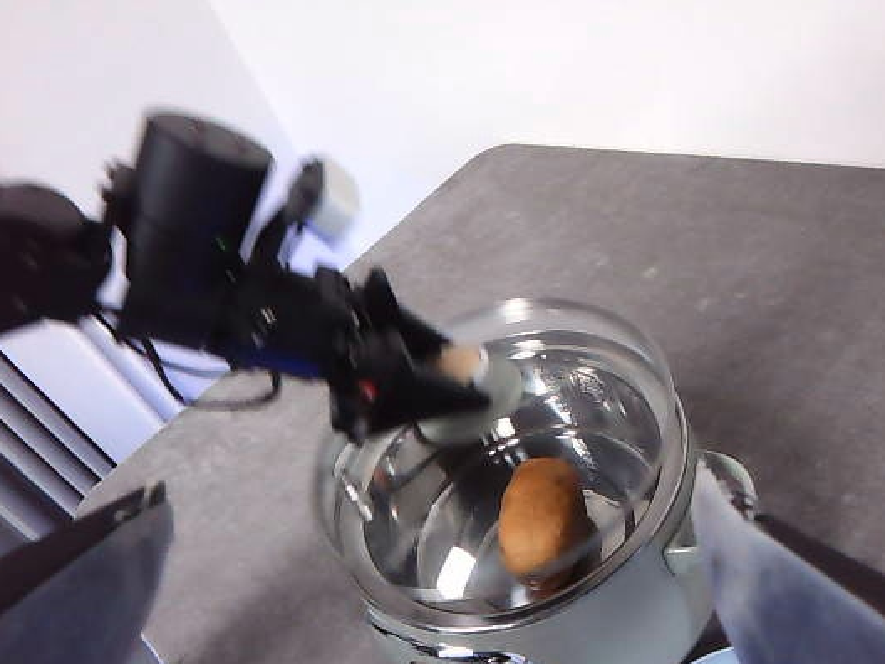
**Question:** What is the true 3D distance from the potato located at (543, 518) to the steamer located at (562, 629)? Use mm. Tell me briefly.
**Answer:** I get 82 mm.

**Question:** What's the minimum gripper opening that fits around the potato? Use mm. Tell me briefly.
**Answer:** Close to 62 mm.

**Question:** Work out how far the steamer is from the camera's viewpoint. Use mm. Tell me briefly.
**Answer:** Somewhere near 403 mm.

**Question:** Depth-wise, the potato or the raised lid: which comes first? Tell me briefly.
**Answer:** The potato is closer to the camera.

